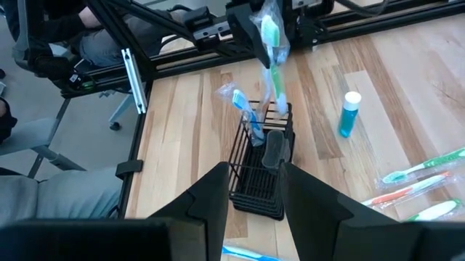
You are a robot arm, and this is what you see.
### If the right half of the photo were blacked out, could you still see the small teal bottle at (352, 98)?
no

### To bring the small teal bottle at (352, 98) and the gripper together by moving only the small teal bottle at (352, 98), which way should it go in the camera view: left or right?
left

